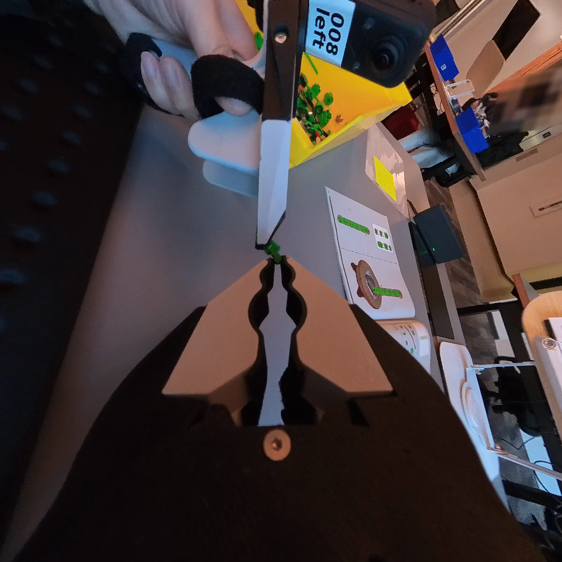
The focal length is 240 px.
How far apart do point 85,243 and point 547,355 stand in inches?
20.17

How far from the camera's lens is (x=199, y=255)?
19.0 cm

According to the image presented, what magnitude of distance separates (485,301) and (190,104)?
16.634 ft

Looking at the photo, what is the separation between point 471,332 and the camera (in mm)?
2978

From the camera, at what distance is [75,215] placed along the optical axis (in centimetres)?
12.9

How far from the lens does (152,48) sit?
148mm

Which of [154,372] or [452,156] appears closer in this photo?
[154,372]

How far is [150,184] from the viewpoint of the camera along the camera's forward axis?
0.594 feet

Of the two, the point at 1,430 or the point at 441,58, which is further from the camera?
the point at 441,58

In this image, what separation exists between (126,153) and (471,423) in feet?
2.002

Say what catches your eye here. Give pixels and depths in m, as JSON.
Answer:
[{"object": "open instruction booklet", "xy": [368, 258], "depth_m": 0.361}]

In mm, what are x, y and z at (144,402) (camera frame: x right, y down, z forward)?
(-36, 32, 62)

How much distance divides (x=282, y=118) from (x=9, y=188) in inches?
5.43

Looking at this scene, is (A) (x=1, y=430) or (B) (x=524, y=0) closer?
(A) (x=1, y=430)

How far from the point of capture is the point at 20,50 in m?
0.133

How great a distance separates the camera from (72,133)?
5.44 inches

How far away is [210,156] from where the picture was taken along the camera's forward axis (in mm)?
135

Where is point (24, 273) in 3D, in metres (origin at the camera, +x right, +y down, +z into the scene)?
(-0.120, -0.004, 0.110)
